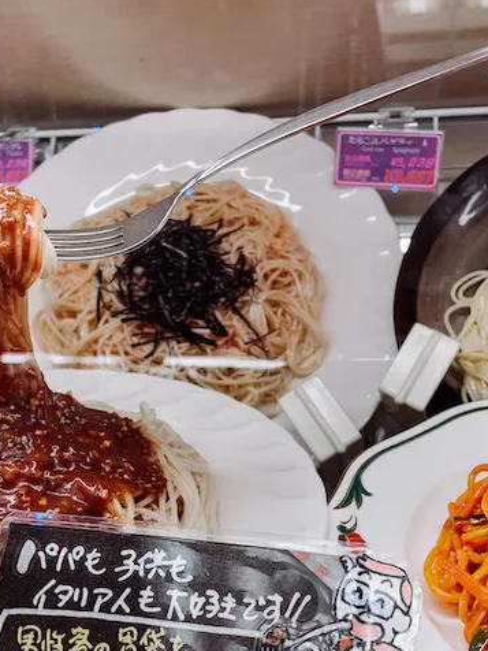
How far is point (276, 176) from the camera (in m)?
0.574
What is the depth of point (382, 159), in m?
0.550
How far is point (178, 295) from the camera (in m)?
0.557
